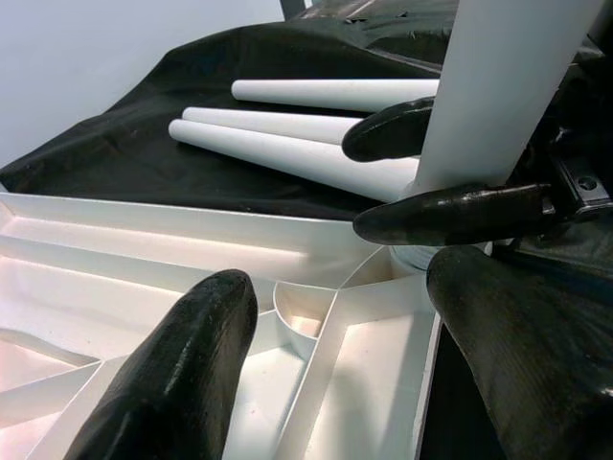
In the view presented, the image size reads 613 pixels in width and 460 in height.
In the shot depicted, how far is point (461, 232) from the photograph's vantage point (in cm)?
14.5

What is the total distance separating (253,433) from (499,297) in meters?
0.151

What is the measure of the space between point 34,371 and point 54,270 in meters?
0.098

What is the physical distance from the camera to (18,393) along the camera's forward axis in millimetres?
225

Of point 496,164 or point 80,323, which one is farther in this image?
point 80,323

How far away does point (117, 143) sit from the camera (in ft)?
1.555

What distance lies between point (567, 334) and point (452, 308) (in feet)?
0.101

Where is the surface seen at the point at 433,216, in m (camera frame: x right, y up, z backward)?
(0.045, 0.005, -0.144)

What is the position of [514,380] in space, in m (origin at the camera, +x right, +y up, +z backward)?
(0.035, -0.026, -0.067)

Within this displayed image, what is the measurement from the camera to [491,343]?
0.242 feet

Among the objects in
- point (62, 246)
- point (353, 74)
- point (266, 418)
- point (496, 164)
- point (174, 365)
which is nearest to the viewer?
point (174, 365)

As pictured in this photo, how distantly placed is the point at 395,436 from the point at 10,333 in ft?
0.882

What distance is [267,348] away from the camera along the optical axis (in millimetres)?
211

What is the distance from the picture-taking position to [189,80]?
1.801 ft

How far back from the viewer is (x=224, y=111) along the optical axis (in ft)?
1.380

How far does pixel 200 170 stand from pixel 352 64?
0.706 ft

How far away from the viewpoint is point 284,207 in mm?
306

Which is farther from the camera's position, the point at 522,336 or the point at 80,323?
the point at 80,323

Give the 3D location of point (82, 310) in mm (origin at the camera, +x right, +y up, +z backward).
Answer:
(-162, -57, -272)

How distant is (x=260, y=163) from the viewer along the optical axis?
1.173ft

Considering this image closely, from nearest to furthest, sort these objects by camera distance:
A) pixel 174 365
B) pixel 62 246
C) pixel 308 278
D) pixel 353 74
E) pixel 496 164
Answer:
pixel 174 365 < pixel 496 164 < pixel 308 278 < pixel 62 246 < pixel 353 74

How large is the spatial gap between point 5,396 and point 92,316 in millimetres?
62

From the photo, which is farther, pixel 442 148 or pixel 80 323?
pixel 80 323
